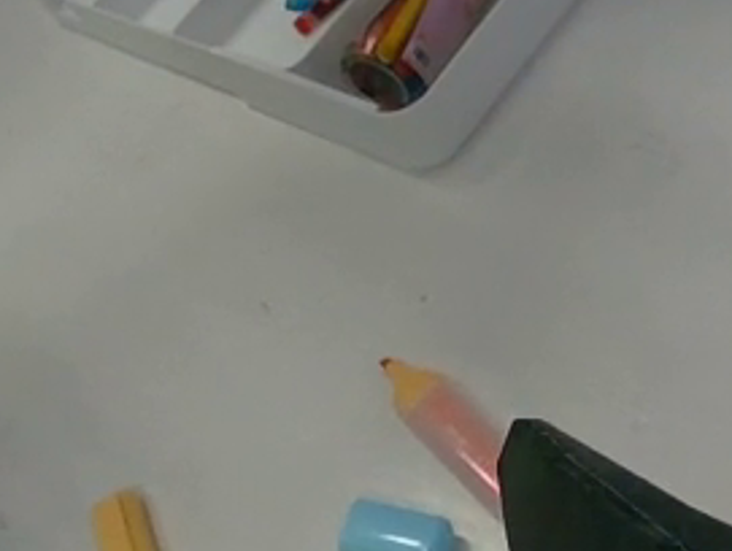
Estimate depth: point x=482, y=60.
49 centimetres

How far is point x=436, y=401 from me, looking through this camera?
43 centimetres

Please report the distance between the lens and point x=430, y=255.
47 centimetres

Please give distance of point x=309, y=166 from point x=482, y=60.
10 centimetres

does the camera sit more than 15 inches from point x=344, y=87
yes

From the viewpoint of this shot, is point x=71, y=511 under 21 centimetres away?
no

